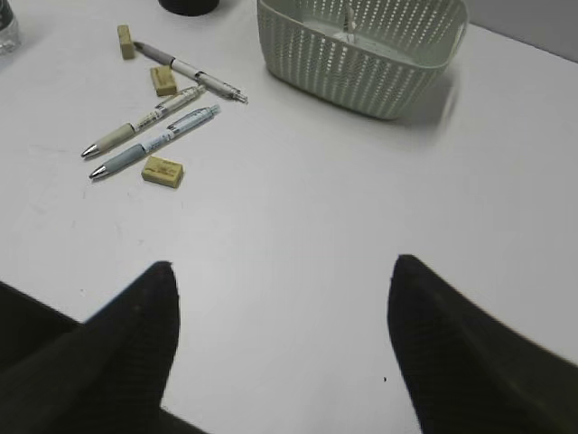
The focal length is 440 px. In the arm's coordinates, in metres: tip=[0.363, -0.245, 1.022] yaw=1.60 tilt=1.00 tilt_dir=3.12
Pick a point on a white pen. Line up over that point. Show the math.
White pen: at (169, 106)
Spot straight below the gripper: (256, 412)
Gap right in the picture ≈ -0.094 m
Gap up in the picture ≈ 0.282 m
Picture right, in the arm's axes = (cos(yaw), sin(yaw)) = (cos(1.60), sin(1.60)) = (-0.029, 1.000)
Picture up, in the arm's axes = (-sin(yaw), cos(yaw)) = (-1.000, -0.029)
Move = gap right × picture right + gap up × picture up = -0.094 × (-0.029, 1.000) + 0.282 × (-1.000, -0.029) = (-0.279, -0.102) m
New position = tip + move = (0.363, -0.245) + (-0.279, -0.102) = (0.084, -0.347) m
Distance to move = √((-0.279)² + (-0.102)²) = 0.297 m
Lined up before the move (within 0.02 m)? 0.297 ≥ 0.02, so no
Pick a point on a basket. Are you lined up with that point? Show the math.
Basket: at (374, 74)
Spot straight below the gripper: (256, 412)
Gap right in the picture ≈ 0.106 m
Gap up in the picture ≈ 0.289 m
Picture right, in the arm's axes = (cos(yaw), sin(yaw)) = (cos(1.60), sin(1.60)) = (-0.029, 1.000)
Picture up, in the arm's axes = (-sin(yaw), cos(yaw)) = (-1.000, -0.029)
Move = gap right × picture right + gap up × picture up = 0.106 × (-0.029, 1.000) + 0.289 × (-1.000, -0.029) = (-0.292, 0.098) m
New position = tip + move = (0.363, -0.245) + (-0.292, 0.098) = (0.071, -0.147) m
Distance to move = √((-0.292)² + 0.098²) = 0.308 m
Lined up (within 0.02 m)? 0.308 ≥ 0.02, so no
